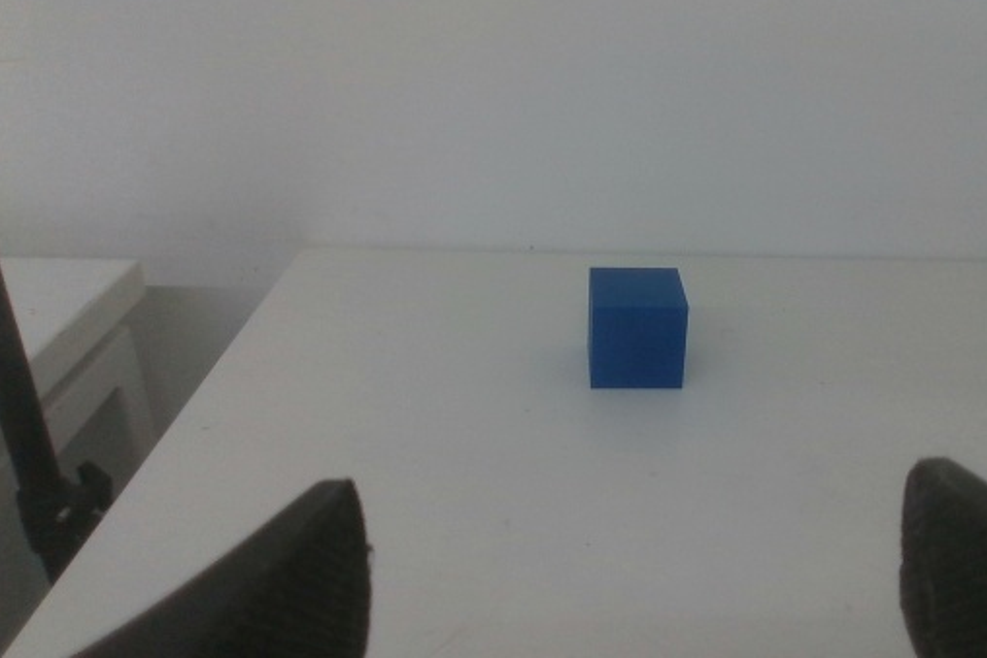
what's the forward distance to the small matte dark blue cube from the fingertips along the gripper's pointing direction
In mm, please. A rough figure will do. Don't use digits. Three hundred forty-one millimetres
